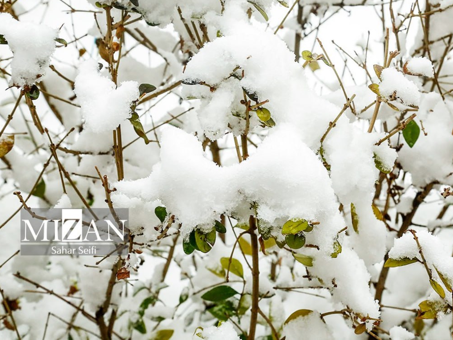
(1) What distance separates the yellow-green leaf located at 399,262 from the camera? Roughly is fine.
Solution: Approx. 0.49 metres.
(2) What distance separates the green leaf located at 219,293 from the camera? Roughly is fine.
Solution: Approx. 0.62 metres.
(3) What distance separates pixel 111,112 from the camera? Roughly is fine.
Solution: Approx. 0.47 metres.
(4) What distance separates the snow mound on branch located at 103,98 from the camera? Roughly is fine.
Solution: Approx. 0.48 metres.
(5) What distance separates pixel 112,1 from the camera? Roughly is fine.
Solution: Approx. 0.50 metres.
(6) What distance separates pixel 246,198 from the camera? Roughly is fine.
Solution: Approx. 0.44 metres.
